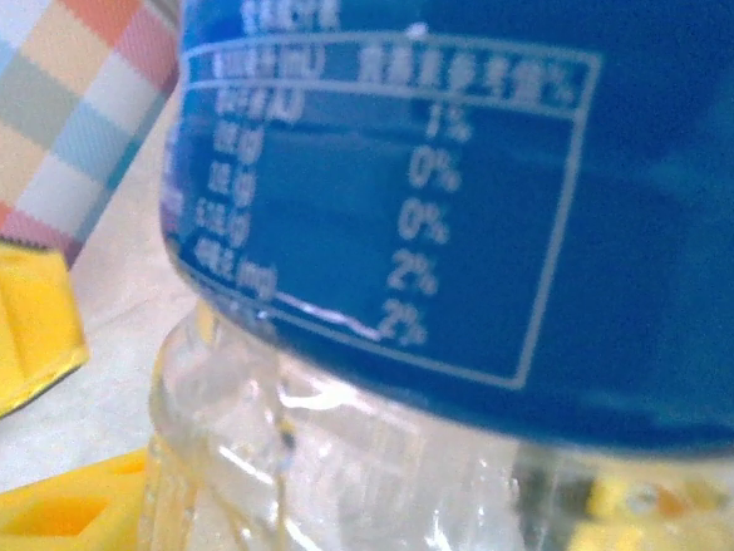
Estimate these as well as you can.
Given the point at <158, 250> and the point at <87, 225>, the farther one from the lens is the point at <87, 225>.
From the camera's viewpoint, the farther of the point at <72, 338> and the point at <132, 55> is the point at <132, 55>.
The distance from the camera to the point at <57, 362> is 0.12m.
Measured from the camera, the point at <70, 225> is 0.68m away.
The distance from the camera to the point at <97, 261> is 0.61m.
